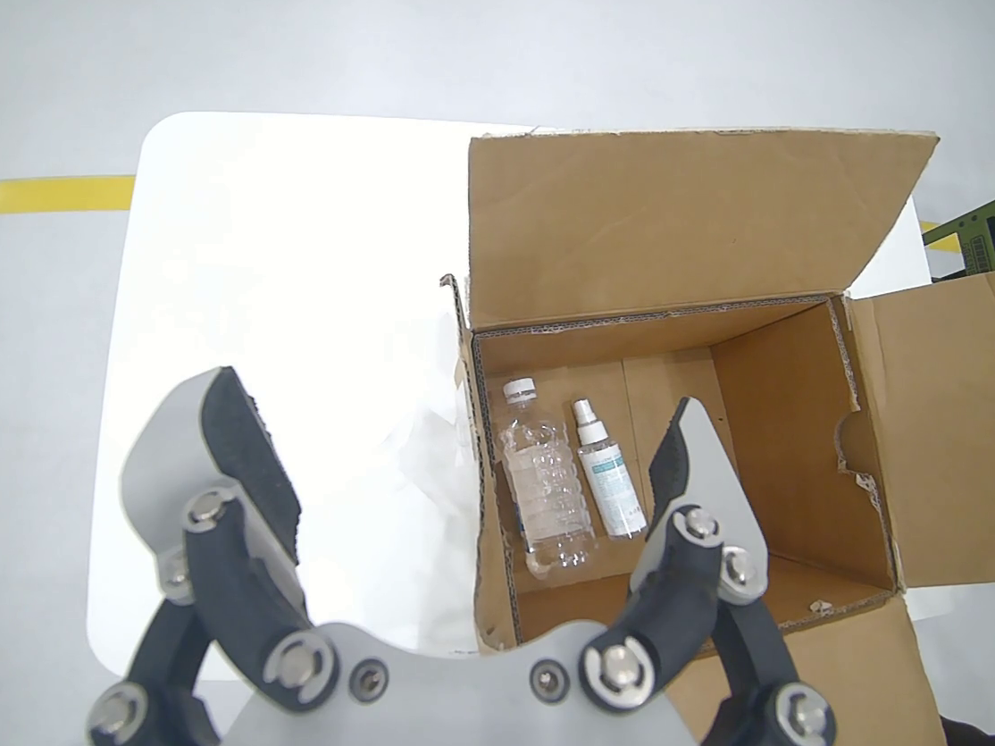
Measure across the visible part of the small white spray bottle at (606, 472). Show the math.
Real size ~ 14.0 cm
Edges: (580, 400), (630, 538)
Size in pixels = sqrt((630 - 580)**2 + (538 - 400)**2) = 147 px
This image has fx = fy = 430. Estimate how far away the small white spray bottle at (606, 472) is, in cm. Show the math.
Depth = focal length * real size / size in pixels = 430 * 14.0 / 147 = 41.0 cm
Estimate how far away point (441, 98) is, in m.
1.21
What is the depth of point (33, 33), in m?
1.12
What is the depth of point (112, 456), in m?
0.41
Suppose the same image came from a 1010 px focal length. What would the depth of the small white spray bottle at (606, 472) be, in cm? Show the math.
Depth = focal length * real size / size in pixels = 1010 * 14.0 / 147 = 96.2 cm
